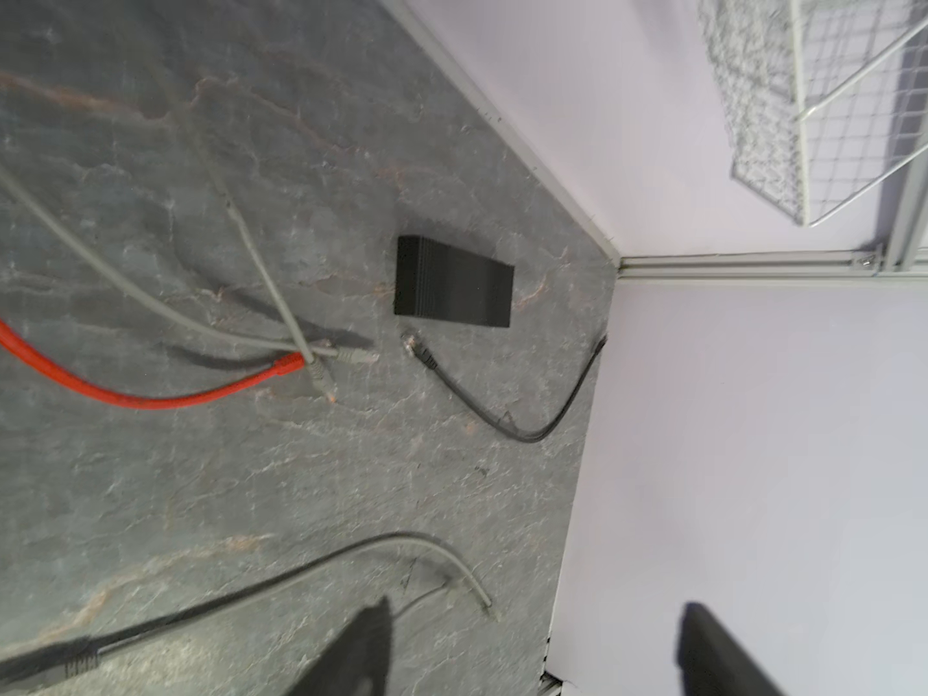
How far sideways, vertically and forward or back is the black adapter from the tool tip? left: 0.265 m, then down: 0.146 m, then forward: 0.089 m
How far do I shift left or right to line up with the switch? left: 0.064 m
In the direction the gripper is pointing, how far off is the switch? around 0.355 m
